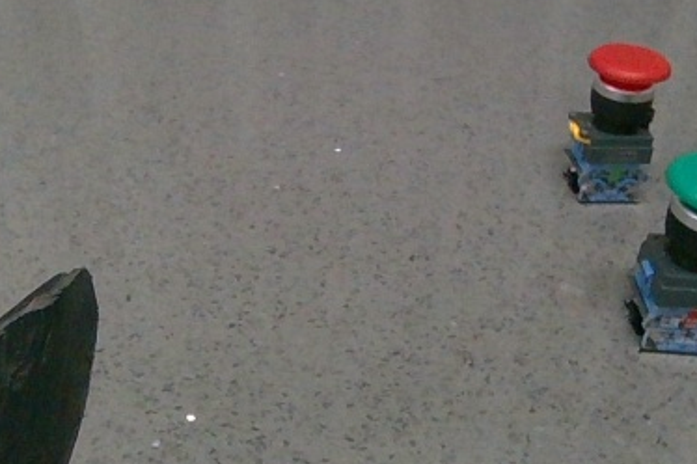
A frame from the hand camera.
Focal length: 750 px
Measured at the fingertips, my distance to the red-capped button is 28.5 cm.
